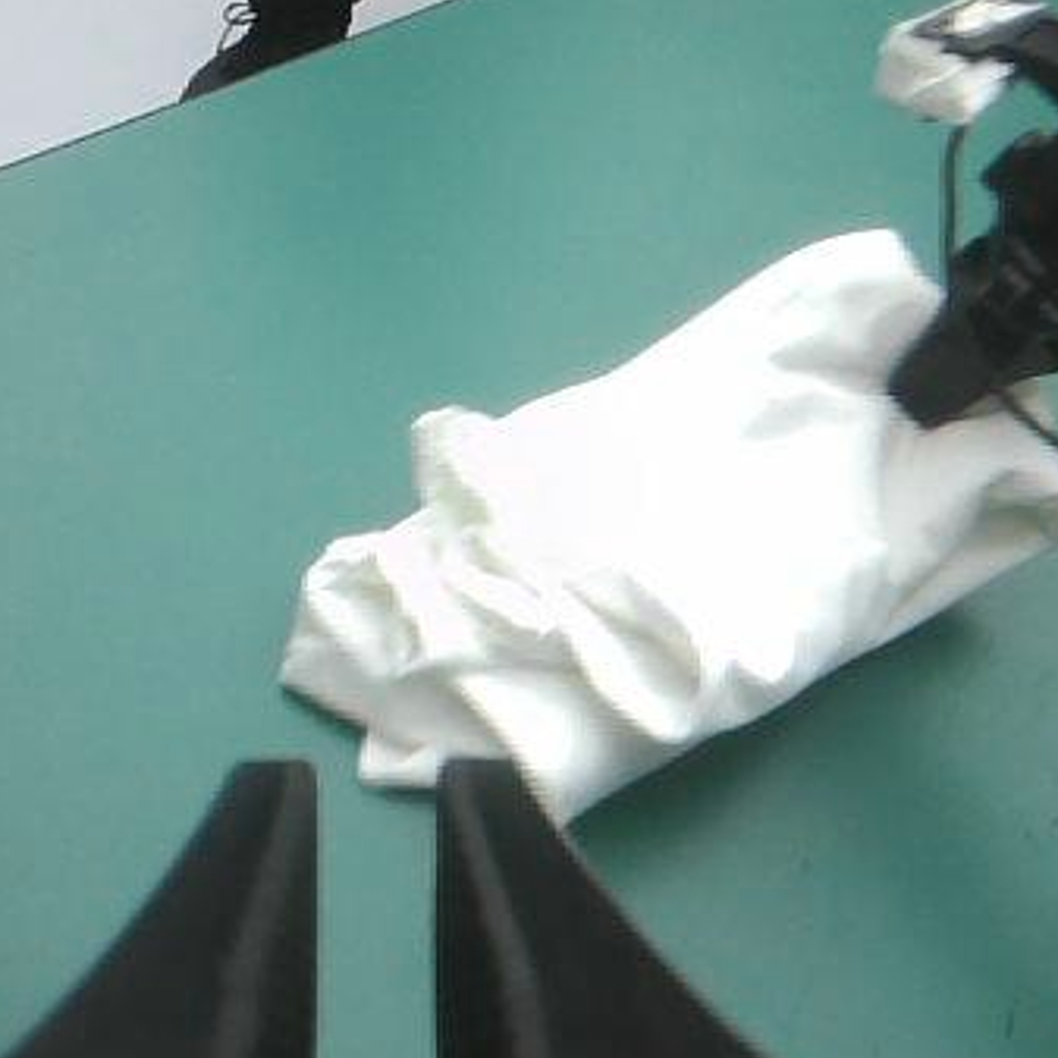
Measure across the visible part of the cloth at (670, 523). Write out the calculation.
Real span ~ 22.5 cm
Edges: (327, 707), (894, 403)
Span in the image = sqrt((894 - 327)**2 + (707 - 403)**2) = 643 px
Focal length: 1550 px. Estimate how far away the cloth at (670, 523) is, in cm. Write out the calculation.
Depth = focal length * real span / span in the image = 1550 * 22.5 / 643 = 54.2 cm
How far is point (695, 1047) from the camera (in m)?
0.078
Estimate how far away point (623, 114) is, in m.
0.750
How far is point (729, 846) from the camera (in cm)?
53.5
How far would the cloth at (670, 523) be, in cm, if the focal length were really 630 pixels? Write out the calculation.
Depth = focal length * real span / span in the image = 630 * 22.5 / 643 = 22.0 cm
